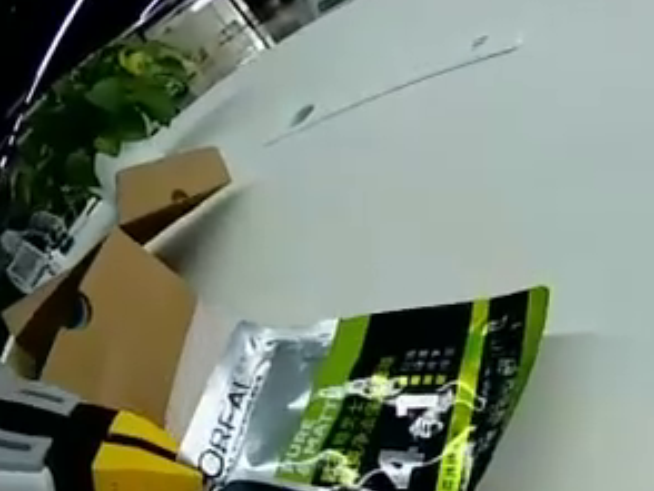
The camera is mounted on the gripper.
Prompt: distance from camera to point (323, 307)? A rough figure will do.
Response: 25 cm

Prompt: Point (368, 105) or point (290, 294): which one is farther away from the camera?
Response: point (368, 105)

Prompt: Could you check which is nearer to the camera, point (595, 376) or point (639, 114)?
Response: point (595, 376)

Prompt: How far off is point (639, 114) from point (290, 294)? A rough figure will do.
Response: 22 cm

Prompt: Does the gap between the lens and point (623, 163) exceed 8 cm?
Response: yes

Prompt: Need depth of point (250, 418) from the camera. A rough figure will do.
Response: 18 cm

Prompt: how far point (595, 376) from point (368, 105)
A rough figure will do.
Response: 33 cm

